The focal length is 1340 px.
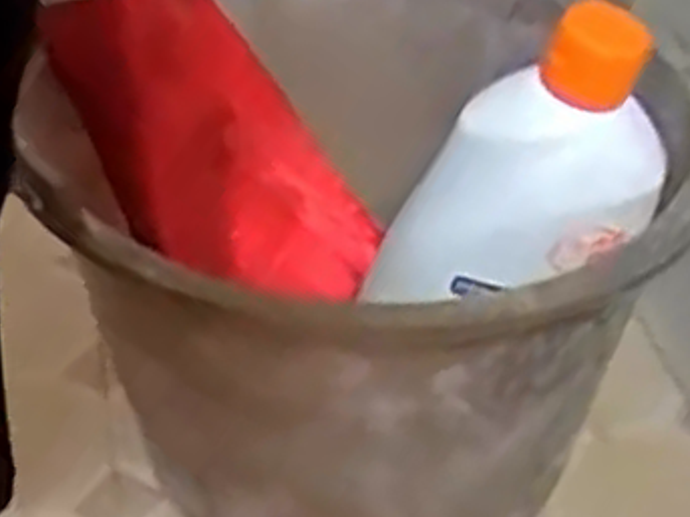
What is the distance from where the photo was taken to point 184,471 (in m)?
0.55

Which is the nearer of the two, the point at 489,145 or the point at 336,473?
the point at 489,145

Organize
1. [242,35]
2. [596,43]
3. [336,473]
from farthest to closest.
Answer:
1. [242,35]
2. [336,473]
3. [596,43]

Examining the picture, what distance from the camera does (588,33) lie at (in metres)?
0.44

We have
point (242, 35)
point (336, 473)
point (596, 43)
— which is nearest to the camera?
point (596, 43)

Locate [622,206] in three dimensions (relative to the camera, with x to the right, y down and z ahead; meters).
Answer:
(0.093, -0.018, 0.460)

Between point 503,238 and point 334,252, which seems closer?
point 503,238

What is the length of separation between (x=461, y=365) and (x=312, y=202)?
0.615 feet

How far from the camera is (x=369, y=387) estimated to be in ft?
1.55

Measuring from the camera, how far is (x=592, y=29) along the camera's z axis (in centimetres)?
44.5

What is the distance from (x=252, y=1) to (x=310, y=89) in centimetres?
6.9

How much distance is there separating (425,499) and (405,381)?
8.5 cm

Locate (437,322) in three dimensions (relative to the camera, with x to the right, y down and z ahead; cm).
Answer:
(3.0, 2.1, 44.7)

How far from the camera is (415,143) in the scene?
0.67 meters

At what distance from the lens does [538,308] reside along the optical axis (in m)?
0.45

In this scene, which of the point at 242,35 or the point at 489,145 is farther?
the point at 242,35

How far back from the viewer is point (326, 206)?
2.094ft

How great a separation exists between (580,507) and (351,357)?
0.22 meters

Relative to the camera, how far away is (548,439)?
0.55 meters

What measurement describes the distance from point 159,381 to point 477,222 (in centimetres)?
13.6

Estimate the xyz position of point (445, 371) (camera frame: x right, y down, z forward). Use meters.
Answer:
(0.035, 0.039, 0.470)

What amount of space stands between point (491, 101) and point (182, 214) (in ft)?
0.76

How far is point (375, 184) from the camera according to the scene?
692mm
